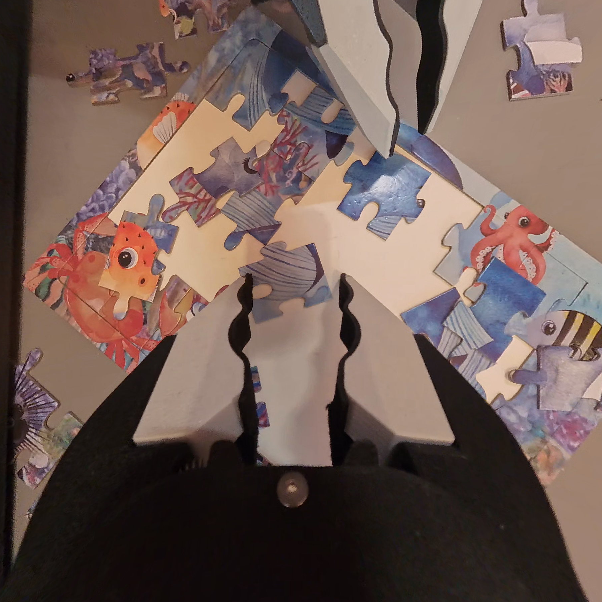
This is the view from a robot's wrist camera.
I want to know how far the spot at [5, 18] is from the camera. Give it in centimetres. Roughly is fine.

16 cm

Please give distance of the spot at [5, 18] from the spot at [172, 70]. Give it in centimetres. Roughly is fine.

10 cm

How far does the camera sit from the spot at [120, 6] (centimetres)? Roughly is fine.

17 cm

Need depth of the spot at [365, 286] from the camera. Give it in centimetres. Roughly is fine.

16 cm

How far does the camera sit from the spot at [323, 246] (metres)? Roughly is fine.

0.16 m

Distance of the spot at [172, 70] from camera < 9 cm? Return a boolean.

false

